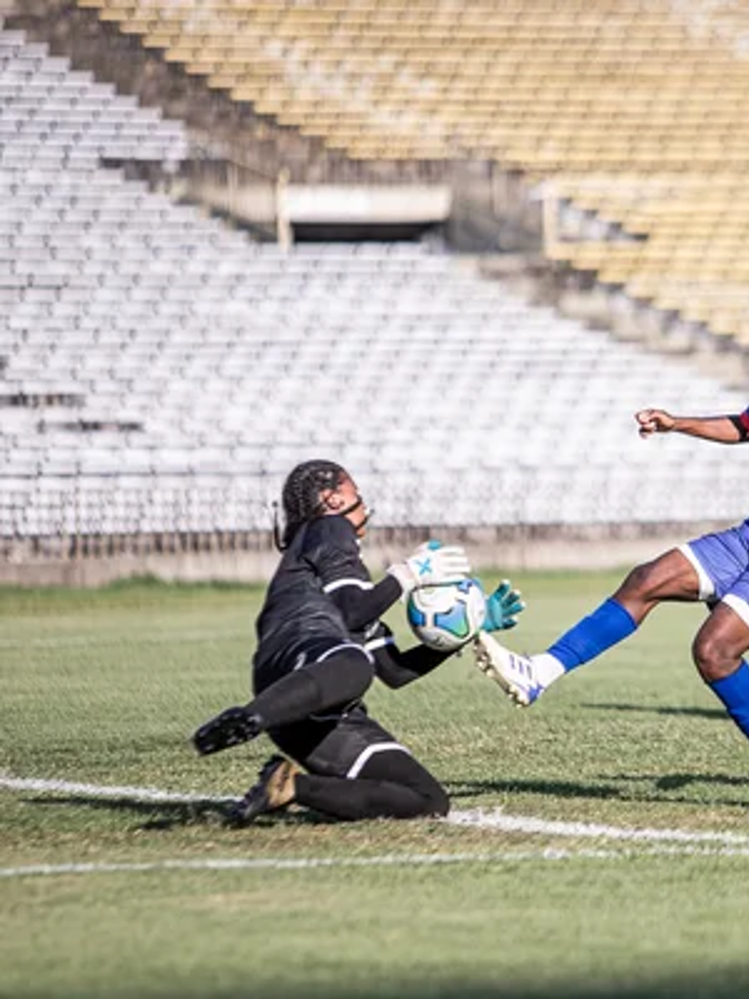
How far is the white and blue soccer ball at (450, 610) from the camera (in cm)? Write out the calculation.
Opposite edges: (405, 615), (485, 615)
Actual size ≈ 26.0 cm
Apparent size = 485 - 405 = 80 px
Focal length ≈ 4550 px
Distance = focal length * actual size / apparent size = 4550 * 26.0 / 80 = 1478.8 cm
